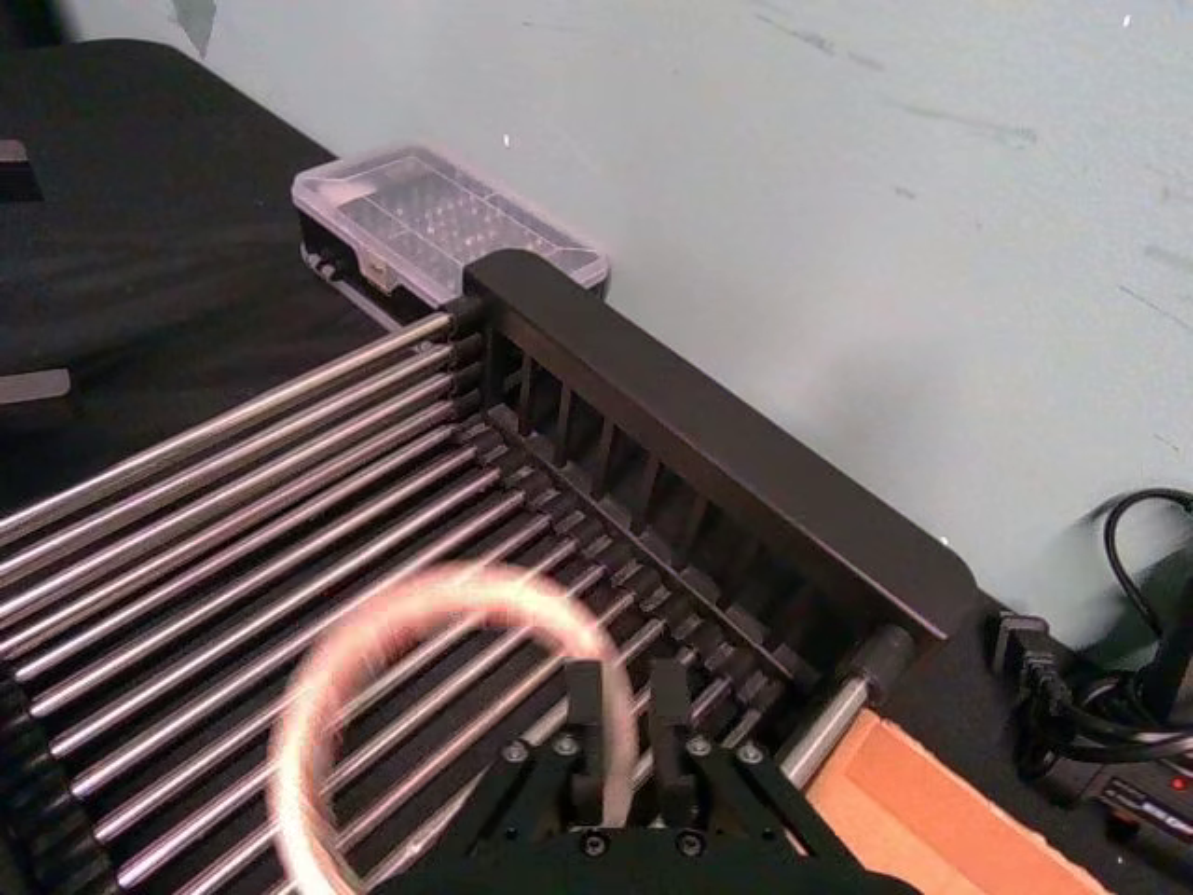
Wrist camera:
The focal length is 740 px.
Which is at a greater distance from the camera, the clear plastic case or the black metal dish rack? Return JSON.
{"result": "clear plastic case"}
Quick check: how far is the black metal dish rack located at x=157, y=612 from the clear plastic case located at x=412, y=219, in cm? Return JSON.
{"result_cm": 22.3}
